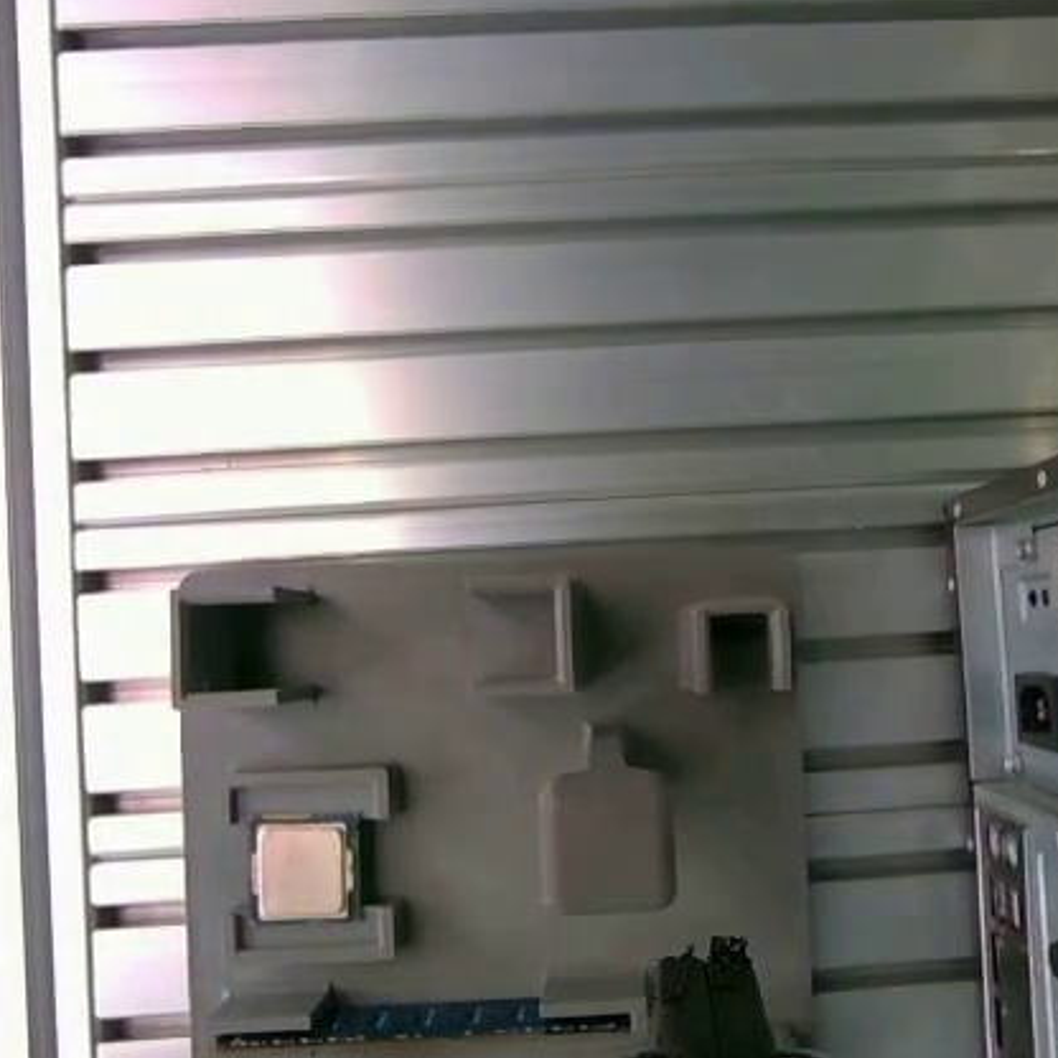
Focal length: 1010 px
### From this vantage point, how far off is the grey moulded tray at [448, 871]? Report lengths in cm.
That's 35.4 centimetres.

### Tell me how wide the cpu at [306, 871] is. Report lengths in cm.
About 3.3 centimetres, judging by the image.

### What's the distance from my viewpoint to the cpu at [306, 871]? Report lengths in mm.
It's roughly 338 millimetres from the lens.

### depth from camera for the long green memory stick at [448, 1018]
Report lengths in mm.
Maybe 338 millimetres.

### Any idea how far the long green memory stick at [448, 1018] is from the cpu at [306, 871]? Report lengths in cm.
approx 6.9 centimetres

